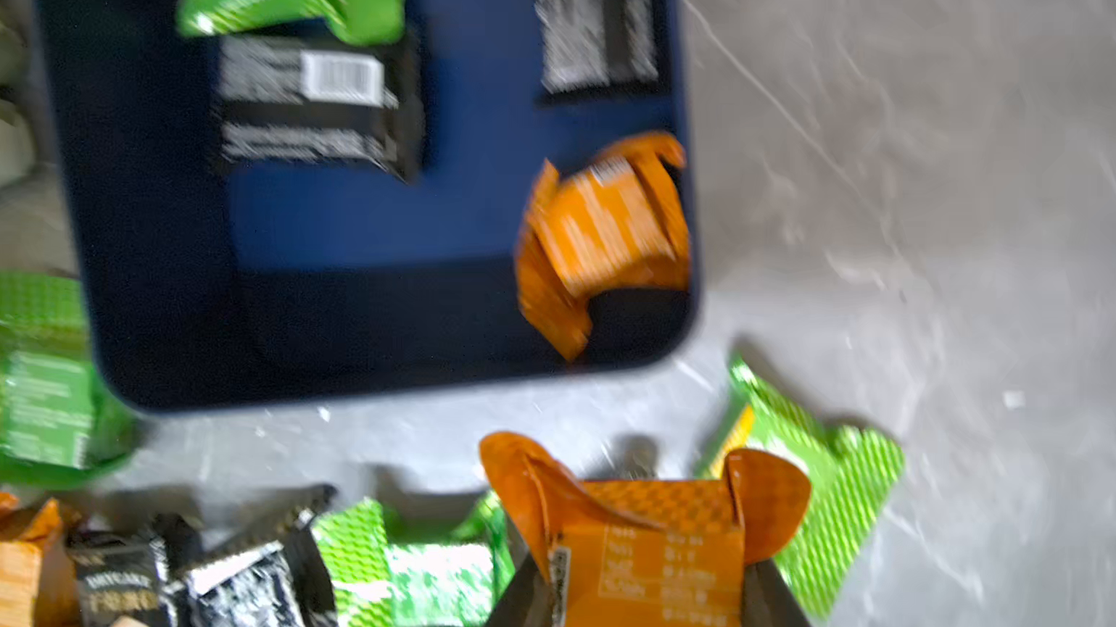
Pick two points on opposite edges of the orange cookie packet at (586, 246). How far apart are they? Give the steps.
Actual span: about 6.3 cm
Opposite edges: (518, 250), (689, 242)
Apparent span = sqrt((689 - 518)^2 + (250 - 242)^2) = 171 px
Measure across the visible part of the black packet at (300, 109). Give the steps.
Actual span: about 7.8 cm
Opposite edges: (215, 112), (423, 105)
Apparent span = sqrt((423 - 215)^2 + (112 - 105)^2) = 208 px
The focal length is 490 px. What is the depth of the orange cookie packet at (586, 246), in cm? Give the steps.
Depth = focal length * actual span / apparent span = 490 * 6.3 / 171 = 18.1 cm
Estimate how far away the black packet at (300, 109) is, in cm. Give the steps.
Depth = focal length * actual span / apparent span = 490 * 7.8 / 208 = 18.4 cm
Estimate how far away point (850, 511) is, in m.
0.193
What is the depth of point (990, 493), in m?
0.205
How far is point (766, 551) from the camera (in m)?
0.077
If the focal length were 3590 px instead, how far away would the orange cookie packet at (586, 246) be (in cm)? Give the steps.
Depth = focal length * actual span / apparent span = 3590 * 6.3 / 171 = 132.3 cm
